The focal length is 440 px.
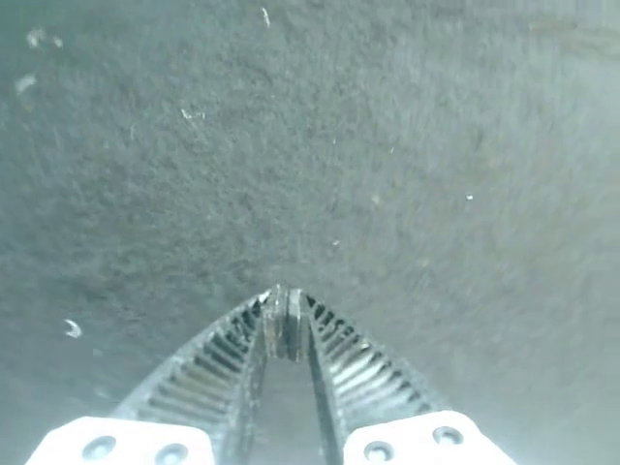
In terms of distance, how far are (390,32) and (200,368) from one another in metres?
0.16

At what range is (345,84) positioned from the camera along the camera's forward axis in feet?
0.62

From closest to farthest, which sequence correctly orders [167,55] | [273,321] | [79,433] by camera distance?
[79,433], [273,321], [167,55]

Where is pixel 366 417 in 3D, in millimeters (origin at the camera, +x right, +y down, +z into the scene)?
(9, 36, 86)

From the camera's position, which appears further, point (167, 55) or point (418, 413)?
point (167, 55)

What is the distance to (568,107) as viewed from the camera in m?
0.21

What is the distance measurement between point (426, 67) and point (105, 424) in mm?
181

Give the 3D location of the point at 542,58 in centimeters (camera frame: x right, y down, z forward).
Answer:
(10.4, -8.3, 20.8)

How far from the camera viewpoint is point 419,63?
0.19 m

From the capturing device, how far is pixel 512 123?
206mm

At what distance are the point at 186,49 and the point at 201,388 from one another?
0.442 feet

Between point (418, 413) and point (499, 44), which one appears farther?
point (499, 44)

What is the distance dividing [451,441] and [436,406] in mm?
11

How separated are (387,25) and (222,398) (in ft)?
0.54

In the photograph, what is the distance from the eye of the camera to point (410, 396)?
0.09m

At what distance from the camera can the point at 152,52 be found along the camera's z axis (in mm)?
169

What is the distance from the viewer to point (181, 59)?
173 mm

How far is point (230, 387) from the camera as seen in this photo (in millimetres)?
94

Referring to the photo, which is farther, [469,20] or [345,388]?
[469,20]

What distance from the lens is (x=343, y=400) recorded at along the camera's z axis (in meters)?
0.09

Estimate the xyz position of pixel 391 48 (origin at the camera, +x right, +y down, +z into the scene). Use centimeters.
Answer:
(3.0, -8.0, 19.1)

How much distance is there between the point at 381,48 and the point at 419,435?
16.1 centimetres

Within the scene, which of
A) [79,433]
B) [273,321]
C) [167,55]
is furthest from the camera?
[167,55]
